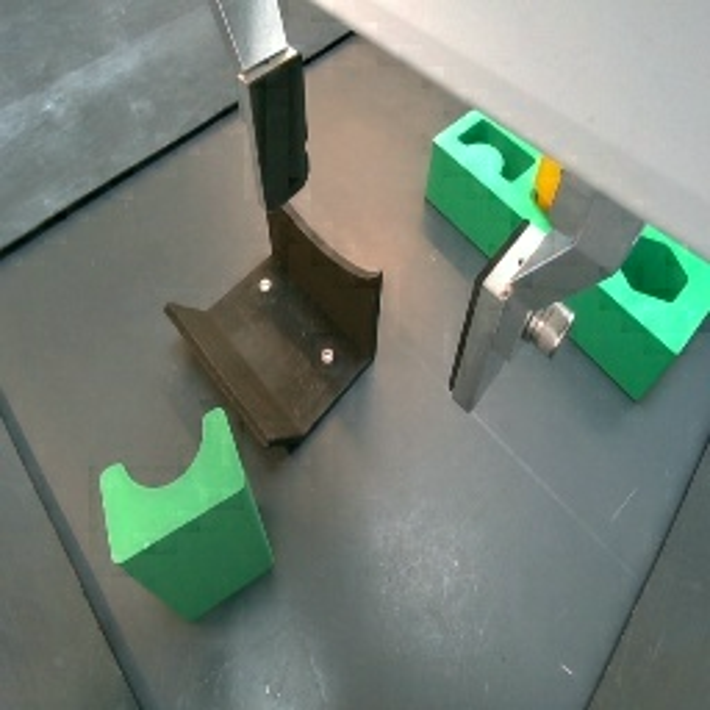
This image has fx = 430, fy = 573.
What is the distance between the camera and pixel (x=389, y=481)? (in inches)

Around 11.8 in

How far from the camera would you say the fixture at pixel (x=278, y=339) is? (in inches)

Around 13.4 in

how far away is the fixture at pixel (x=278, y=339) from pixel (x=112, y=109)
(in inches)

Around 10.2 in

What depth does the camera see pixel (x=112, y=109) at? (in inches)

Around 16.6 in

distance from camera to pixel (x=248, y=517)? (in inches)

Around 8.4 in

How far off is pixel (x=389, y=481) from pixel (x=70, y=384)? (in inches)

Around 9.8 in

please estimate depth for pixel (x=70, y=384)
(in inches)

Around 13.0 in

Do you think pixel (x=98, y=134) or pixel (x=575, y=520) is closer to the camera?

Pixel (x=575, y=520)

